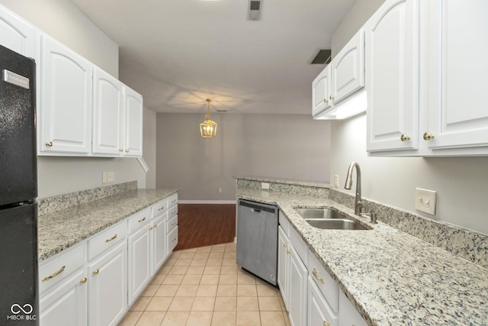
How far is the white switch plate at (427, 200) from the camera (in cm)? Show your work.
Opposite edges: (426, 189), (426, 213)
True span: about 12.4 cm
Span in the image = 213 - 189 = 24 px
Focal length: about 220 px
Distance from the camera = focal length * true span / span in the image = 220 * 12.4 / 24 = 113.7 cm
